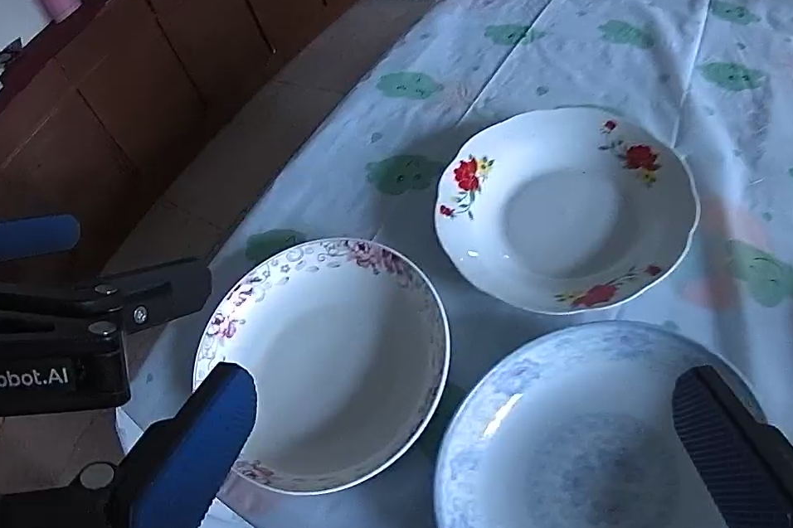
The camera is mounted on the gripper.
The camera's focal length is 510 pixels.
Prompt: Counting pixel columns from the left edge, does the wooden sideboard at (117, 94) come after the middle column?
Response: no

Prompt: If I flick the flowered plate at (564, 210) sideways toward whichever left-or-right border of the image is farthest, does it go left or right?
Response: left

